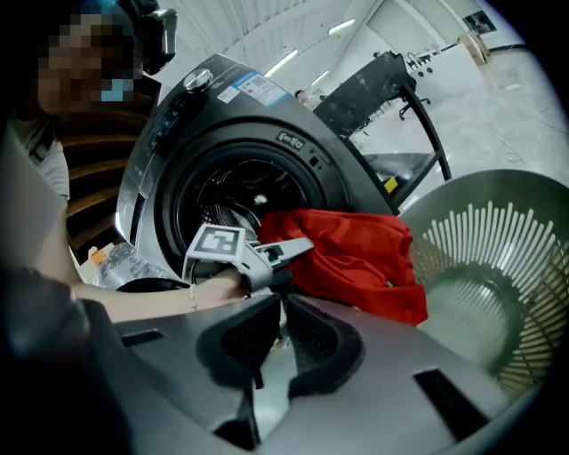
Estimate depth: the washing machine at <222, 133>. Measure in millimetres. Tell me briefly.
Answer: The camera sees the washing machine at <222, 133> at a depth of 222 mm.
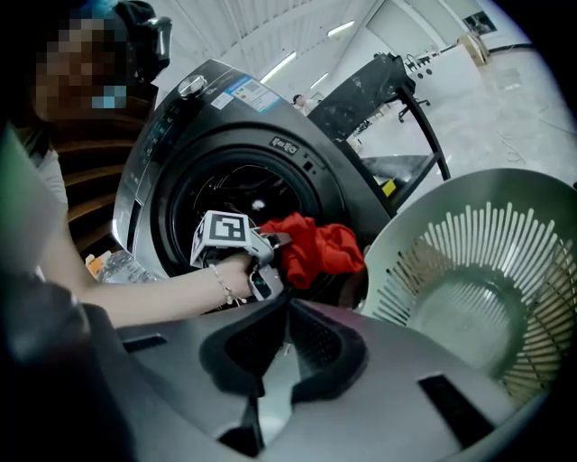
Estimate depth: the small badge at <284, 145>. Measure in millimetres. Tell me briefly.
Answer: The camera sees the small badge at <284, 145> at a depth of 253 mm.
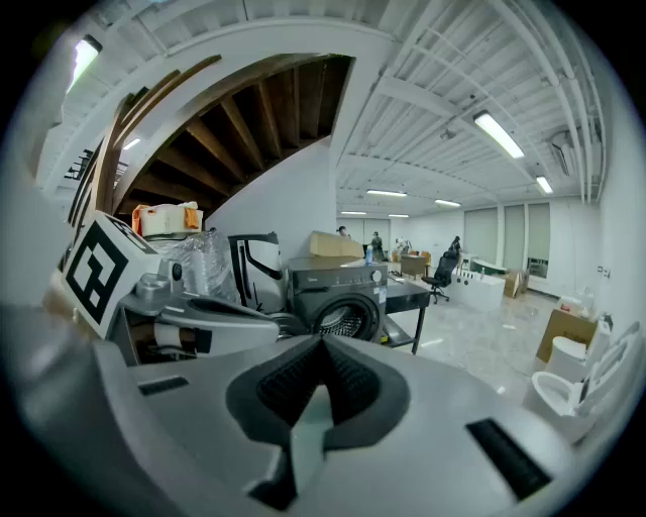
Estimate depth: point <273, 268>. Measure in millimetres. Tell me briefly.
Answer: The camera sees point <273, 268> at a depth of 1501 mm.
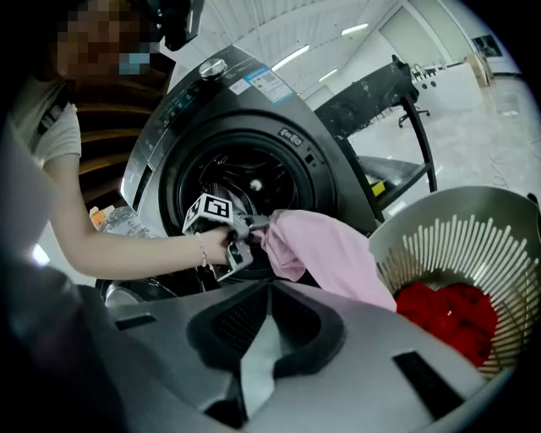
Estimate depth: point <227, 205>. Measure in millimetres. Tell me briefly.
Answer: The camera sees point <227, 205> at a depth of 258 mm.
